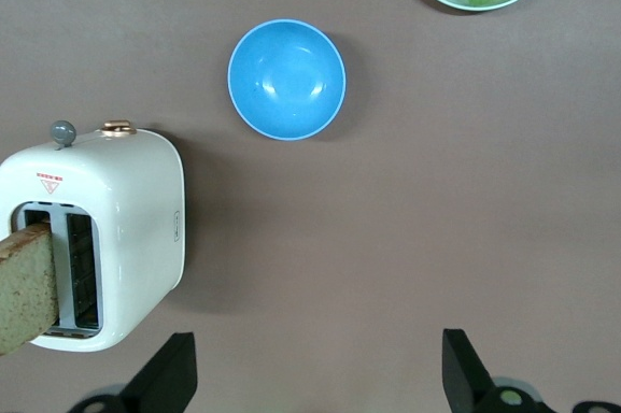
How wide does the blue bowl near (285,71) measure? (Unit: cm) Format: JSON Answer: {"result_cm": 13.3}
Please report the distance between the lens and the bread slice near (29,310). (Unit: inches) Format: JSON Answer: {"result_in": 16.1}
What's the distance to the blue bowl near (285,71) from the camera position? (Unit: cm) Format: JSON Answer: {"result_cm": 51.1}
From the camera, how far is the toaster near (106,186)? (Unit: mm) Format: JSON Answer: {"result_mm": 407}
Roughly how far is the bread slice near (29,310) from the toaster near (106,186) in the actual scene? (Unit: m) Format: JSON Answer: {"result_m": 0.144}
